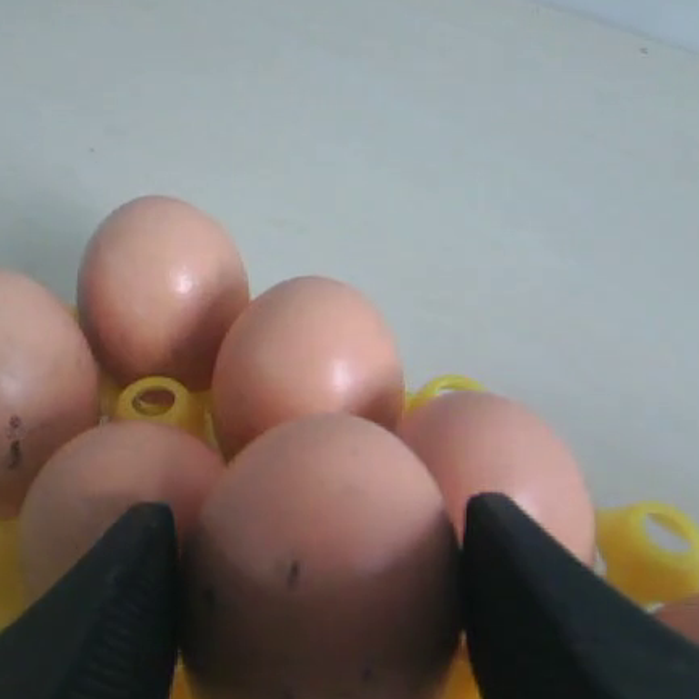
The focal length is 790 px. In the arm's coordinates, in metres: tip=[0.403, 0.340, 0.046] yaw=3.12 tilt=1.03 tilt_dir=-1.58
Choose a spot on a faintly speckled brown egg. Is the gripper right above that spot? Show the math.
Faintly speckled brown egg: at (320, 619)
Going straight down, the gripper lands at: (317, 561)
Offset right in the picture ≈ 0.000 m
Offset up in the picture ≈ -0.014 m
Picture right, in the arm's axes = (cos(yaw), sin(yaw)) = (cos(3.12), sin(3.12)) = (-1.000, 0.022)
Picture up, in the arm's axes = (-sin(yaw), cos(yaw)) = (-0.022, -1.000)
Move = offset right × picture right + offset up × picture up = 0.000 × (-1.000, 0.022) + (-0.014) × (-0.022, -1.000) = (0.000, 0.014) m
Goal = tip + move = (0.403, 0.340) + (0.000, 0.014) = (0.403, 0.354) m
Distance to move = √(0.000² + 0.014²) = 0.014 m
Lined up (within 0.02 m)? 0.014 < 0.02, so yes
